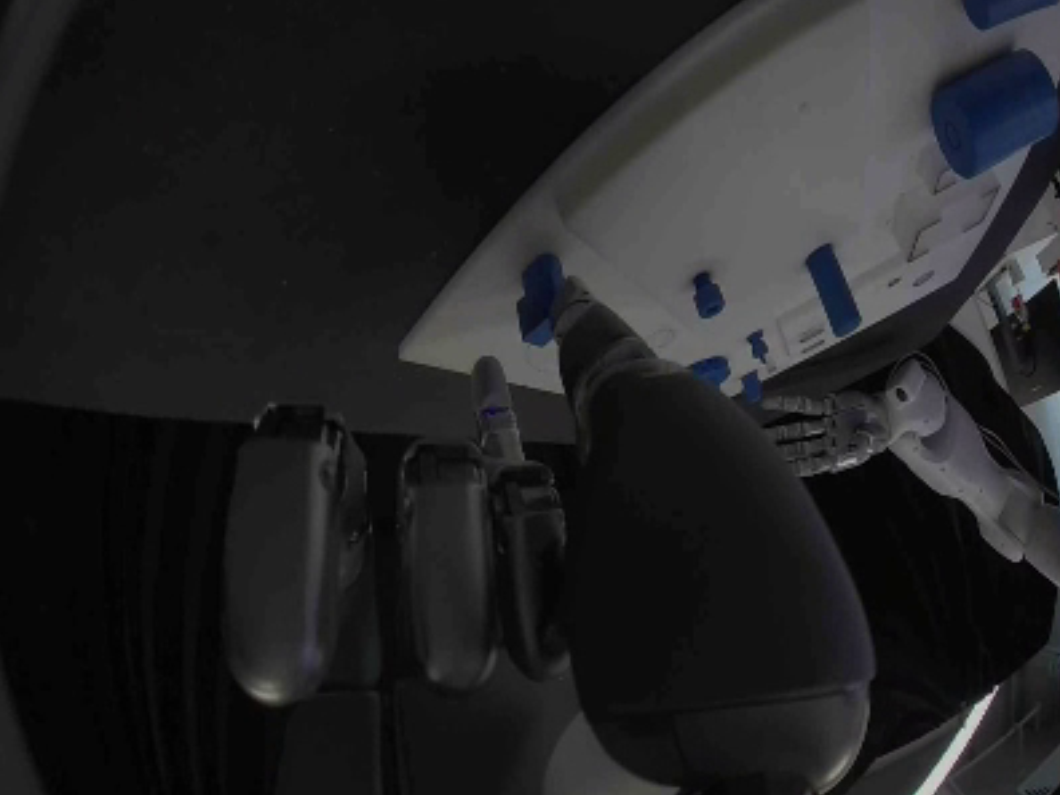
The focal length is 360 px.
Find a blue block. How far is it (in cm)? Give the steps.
Pixel: (841, 314)
Opposite edges: (817, 251), (850, 333)
Size in pixels = √((850 − 817)² + (333 − 251)²) = 88 px
Real size ≈ 3.8 cm
Distance from the camera = focal length × real size / size in pixels = 360 × 3.8 / 88 = 15.5 cm
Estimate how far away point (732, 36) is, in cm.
7.5
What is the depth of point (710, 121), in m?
0.087
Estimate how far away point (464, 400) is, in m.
0.251
